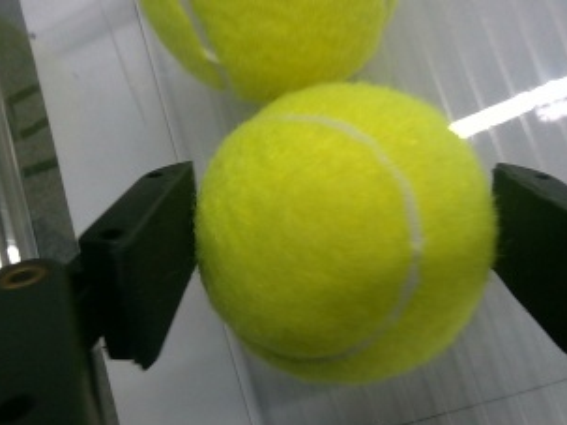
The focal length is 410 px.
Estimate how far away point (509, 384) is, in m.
0.120
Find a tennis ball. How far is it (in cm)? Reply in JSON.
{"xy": [262, 47], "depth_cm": 8.8}
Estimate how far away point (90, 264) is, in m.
0.071
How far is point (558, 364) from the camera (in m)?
0.119
